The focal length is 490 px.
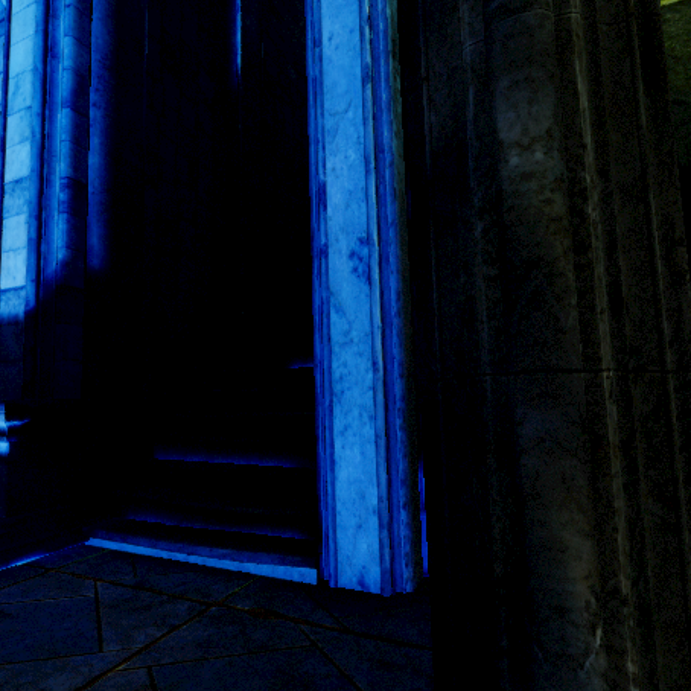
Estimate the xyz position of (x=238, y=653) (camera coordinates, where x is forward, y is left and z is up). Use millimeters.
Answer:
(2240, 511, -1445)

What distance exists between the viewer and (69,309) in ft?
13.3

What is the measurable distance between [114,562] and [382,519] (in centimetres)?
206

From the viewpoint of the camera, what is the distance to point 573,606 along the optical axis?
117 cm

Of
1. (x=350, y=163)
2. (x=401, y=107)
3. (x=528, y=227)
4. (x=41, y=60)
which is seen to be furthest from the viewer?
(x=41, y=60)

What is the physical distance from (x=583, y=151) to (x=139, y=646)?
271 centimetres

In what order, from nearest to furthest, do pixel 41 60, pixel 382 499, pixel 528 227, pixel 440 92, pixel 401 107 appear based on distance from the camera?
1. pixel 528 227
2. pixel 440 92
3. pixel 382 499
4. pixel 401 107
5. pixel 41 60

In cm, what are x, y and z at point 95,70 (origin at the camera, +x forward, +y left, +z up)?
(445, 241, 263)

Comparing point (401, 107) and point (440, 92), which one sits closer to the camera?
point (440, 92)

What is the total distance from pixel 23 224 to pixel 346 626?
4095 millimetres

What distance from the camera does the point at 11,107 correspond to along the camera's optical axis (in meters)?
4.25

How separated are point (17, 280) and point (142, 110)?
229 centimetres

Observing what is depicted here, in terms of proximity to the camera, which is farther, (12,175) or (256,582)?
(12,175)

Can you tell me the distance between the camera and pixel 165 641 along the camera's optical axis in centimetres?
233

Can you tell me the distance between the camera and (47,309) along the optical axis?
400 cm

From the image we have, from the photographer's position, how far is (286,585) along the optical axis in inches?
121

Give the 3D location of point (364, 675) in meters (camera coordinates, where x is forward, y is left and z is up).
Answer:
(2.10, -0.07, -1.41)

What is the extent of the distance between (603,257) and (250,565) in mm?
2934

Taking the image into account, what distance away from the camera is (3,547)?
334 cm

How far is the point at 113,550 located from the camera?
3733 millimetres

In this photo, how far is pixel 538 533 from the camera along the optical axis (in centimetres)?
120

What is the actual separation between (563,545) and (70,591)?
3033 millimetres

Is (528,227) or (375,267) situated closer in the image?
(528,227)
